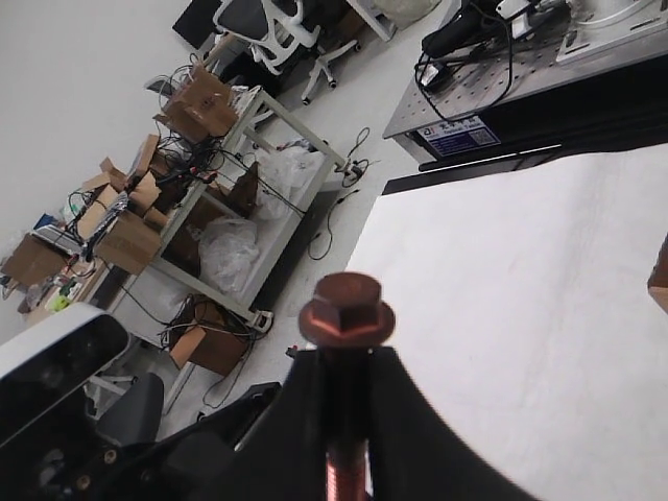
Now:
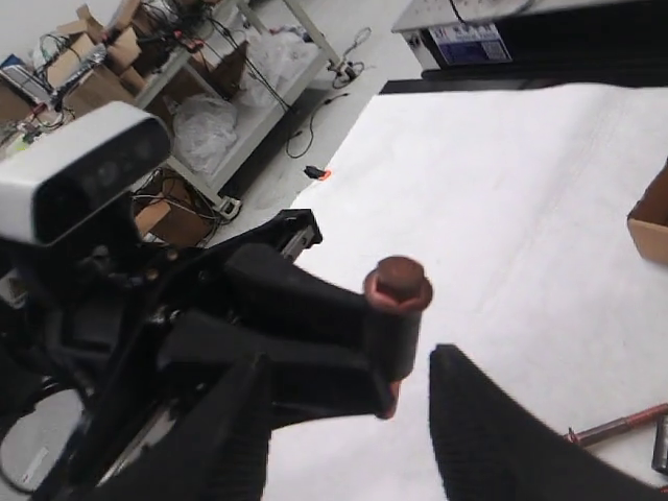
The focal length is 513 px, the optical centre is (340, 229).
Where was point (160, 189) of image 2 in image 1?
[193, 315]
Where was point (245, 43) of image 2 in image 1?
[256, 164]
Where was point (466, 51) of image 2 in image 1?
[455, 142]
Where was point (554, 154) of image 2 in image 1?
[562, 228]
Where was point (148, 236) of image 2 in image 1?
[187, 365]
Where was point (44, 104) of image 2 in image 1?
[77, 255]
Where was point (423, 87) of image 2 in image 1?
[422, 181]
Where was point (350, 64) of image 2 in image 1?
[355, 163]
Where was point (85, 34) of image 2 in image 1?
[108, 186]
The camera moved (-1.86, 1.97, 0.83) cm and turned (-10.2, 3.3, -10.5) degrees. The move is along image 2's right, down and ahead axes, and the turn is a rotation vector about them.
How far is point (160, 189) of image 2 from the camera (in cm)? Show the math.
Match in image 1: (193, 315)
Lens distortion: small
Corrected for the turn = (193, 315) rotated by (10.2, -3.3, 10.5) degrees = (157, 193)
Parallax in y = 193 - 189 = 4 px, too small to triangulate
Depth by eye ≈ 250.4 cm
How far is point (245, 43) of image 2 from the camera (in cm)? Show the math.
Match in image 1: (256, 164)
Lens distortion: small
Corrected for the turn = (256, 164) rotated by (10.2, -3.3, 10.5) degrees = (244, 49)
Parallax in y = 49 - 43 = 6 px, too small to triangulate
Depth by eye ≈ 265.7 cm
